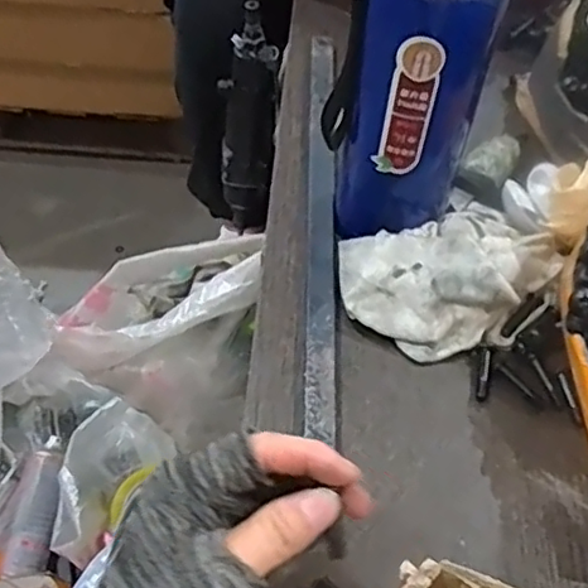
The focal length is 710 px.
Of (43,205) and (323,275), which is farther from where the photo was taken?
(43,205)

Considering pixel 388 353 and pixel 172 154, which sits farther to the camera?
pixel 172 154

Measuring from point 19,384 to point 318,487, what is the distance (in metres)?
0.953

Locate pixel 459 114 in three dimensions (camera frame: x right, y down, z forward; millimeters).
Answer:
(101, -107, 454)

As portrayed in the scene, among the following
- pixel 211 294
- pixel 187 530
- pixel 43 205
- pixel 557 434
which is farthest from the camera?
pixel 43 205

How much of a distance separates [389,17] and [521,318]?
0.670ft

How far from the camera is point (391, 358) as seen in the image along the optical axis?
46.4 centimetres

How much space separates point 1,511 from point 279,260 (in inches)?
27.82

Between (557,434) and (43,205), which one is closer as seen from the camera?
(557,434)

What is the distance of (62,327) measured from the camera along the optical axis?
77.7cm

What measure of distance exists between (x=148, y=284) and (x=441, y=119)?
1.407ft

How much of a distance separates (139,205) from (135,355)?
32.85 inches

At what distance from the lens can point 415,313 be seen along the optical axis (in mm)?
461

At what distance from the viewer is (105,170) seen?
153.5 cm

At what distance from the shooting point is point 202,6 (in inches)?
33.36

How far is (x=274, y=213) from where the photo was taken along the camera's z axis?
1.793ft

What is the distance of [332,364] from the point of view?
17.72 inches

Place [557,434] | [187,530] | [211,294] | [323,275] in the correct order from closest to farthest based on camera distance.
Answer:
1. [187,530]
2. [557,434]
3. [323,275]
4. [211,294]

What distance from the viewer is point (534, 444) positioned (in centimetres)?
42.7

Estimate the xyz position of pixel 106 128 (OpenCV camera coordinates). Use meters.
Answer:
(-0.385, -0.332, 1.517)

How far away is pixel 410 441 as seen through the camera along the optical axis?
0.424 meters

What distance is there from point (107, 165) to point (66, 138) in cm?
9.9

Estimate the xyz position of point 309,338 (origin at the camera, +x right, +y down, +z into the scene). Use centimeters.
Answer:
(1.0, 3.0, 45.9)
